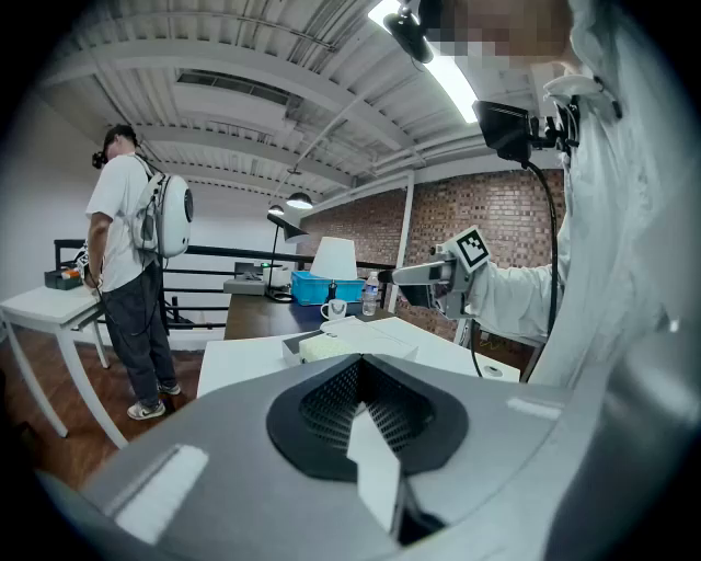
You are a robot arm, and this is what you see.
Query: Straight-line distance, the box at <312, 350> to the surface at <495, 344>?
[A] 0.52 m
[B] 2.07 m
[C] 1.04 m
Result: B
Query: What's the camera's distance to the box at <312, 350>?
[A] 0.34 m
[B] 3.26 m
[C] 0.72 m
[D] 1.53 m
Result: A
Query: Tell me which of the surface at <337, 157> and the surface at <473, 373> sits nearer to the lens.
[A] the surface at <473, 373>
[B] the surface at <337, 157>
Result: A
Query: In this picture, how far from the camera is the surface at <414, 281>?
[A] 0.24 m
[B] 0.33 m
Result: A
Query: Camera distance of the surface at <455, 222>?
[A] 1.08 m
[B] 1.91 m
[C] 0.34 m
[D] 0.61 m
Result: B
Query: Let me know the depth of the surface at <249, 204>.
[A] 2.14 m
[B] 3.05 m
[C] 4.34 m
Result: C
Query: Give me the direct distance from the surface at <249, 204> to the surface at <414, 281>.
[A] 5.73 m
[B] 2.91 m
Result: A
Query: distance from camera to the surface at <272, 281>?
[A] 0.53 m
[B] 1.04 m
Result: B
